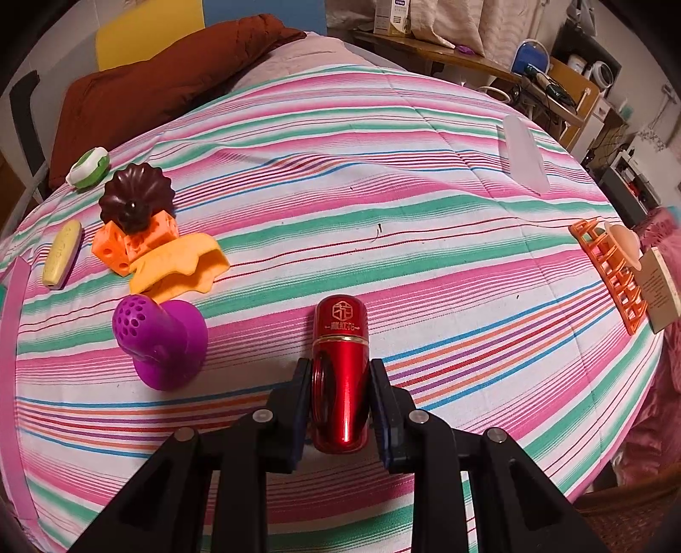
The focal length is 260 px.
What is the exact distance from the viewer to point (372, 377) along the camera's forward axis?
105 millimetres

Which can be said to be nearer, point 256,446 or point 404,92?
point 256,446

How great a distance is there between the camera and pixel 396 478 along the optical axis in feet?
0.335

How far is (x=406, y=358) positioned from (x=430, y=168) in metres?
0.172

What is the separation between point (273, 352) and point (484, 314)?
0.125 meters

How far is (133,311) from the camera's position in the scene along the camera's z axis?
3.67 inches

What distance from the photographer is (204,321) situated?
0.137m

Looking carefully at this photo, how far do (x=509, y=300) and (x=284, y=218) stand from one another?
16.2cm

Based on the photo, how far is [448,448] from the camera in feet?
0.203

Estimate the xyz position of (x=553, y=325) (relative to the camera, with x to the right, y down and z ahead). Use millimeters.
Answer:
(152, 19, 139)

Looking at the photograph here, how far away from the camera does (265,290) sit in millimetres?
147

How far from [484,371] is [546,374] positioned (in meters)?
0.053

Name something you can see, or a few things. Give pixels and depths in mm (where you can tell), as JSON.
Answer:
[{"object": "striped bedspread", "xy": [383, 179], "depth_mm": 187}, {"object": "red metal capsule", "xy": [341, 370], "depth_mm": 106}, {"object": "purple perforated toy", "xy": [160, 340], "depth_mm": 105}, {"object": "orange rack", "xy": [613, 272]}, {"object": "green-white round case", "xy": [90, 167]}, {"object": "clear lid", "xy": [524, 153]}]

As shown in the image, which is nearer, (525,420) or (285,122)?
(525,420)

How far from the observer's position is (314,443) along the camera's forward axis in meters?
0.100

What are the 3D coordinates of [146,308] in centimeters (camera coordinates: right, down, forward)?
(-8.9, 0.5, 9.8)

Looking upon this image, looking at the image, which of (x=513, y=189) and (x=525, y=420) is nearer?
(x=525, y=420)

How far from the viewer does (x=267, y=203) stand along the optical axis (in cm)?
17.8
